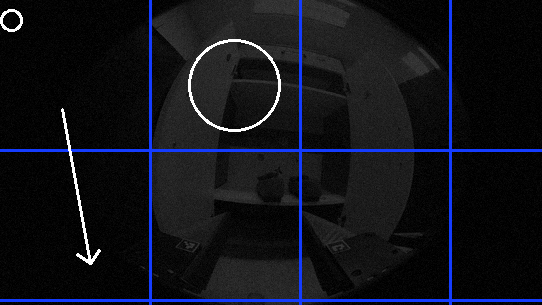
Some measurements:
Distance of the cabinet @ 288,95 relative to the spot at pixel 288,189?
0.451 m

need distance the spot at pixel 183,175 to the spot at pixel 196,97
0.182 m

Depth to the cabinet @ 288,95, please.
0.529 m

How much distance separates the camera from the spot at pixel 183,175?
0.221 m

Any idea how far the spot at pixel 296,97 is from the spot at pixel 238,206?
0.650 m

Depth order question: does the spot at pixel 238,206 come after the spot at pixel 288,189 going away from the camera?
yes

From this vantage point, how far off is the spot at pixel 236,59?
0.428 m

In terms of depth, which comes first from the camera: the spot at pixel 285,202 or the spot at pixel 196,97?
the spot at pixel 196,97

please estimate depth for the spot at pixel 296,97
0.533 m

